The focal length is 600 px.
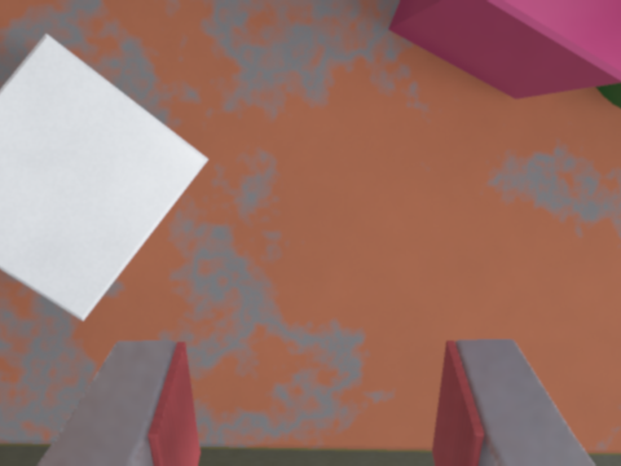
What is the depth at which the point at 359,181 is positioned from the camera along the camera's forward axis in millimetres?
190

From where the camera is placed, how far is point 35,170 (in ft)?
0.425

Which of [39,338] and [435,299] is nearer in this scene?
[39,338]

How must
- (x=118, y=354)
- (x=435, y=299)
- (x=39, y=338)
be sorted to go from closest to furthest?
(x=118, y=354) < (x=39, y=338) < (x=435, y=299)

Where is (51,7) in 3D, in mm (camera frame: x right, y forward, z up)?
(-70, 162, 61)

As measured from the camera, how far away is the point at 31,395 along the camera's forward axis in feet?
0.566

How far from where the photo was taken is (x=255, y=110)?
0.587 ft

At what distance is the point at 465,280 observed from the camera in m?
0.204

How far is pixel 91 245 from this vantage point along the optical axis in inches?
5.29

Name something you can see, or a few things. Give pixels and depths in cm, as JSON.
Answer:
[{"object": "block", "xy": [58, 179], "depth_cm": 13.1}]

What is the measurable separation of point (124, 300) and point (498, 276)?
124 millimetres

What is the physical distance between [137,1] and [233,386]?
0.117m

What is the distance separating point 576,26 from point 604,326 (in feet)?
0.404

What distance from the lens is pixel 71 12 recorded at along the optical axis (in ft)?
0.536

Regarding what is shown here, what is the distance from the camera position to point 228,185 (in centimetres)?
18.0

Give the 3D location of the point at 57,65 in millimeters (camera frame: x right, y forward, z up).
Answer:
(-54, 128, 36)

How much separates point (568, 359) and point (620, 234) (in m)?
0.050

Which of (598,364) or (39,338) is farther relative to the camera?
(598,364)
